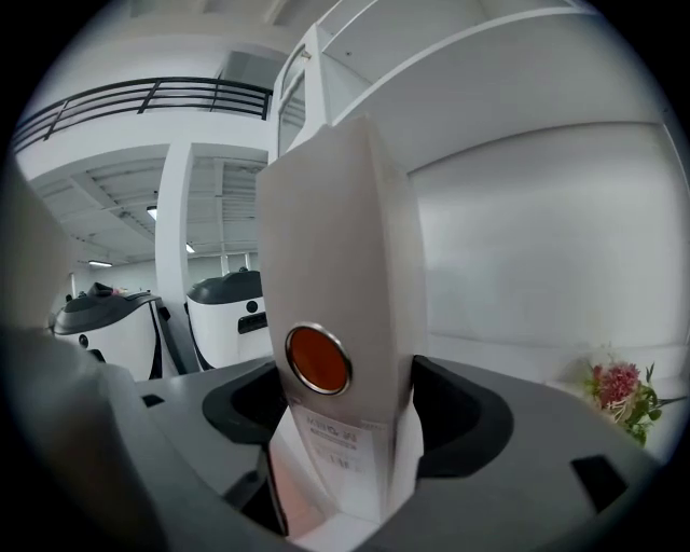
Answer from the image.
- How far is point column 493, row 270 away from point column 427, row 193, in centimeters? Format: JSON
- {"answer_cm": 23.3}
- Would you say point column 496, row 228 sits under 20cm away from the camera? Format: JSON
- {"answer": false}
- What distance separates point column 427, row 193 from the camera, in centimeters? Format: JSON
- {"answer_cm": 35.1}
